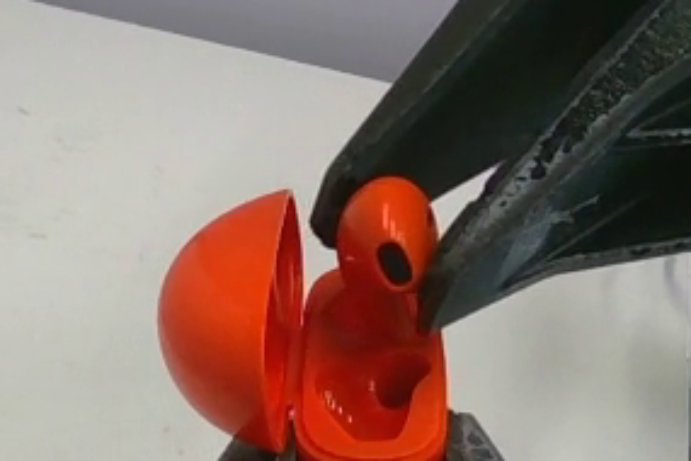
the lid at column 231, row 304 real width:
0.02 m
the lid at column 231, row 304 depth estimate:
0.12 m
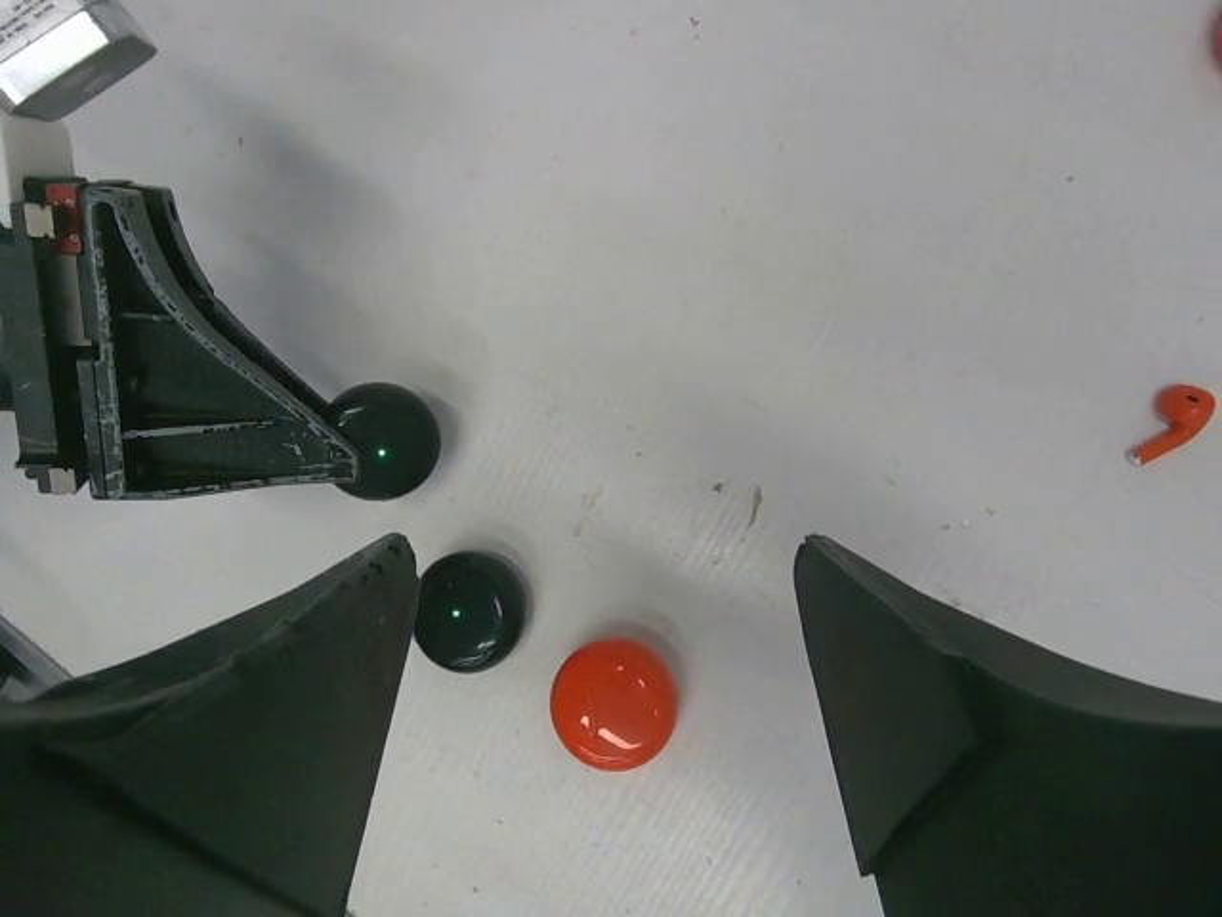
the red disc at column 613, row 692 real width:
0.05 m
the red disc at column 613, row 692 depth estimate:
0.28 m
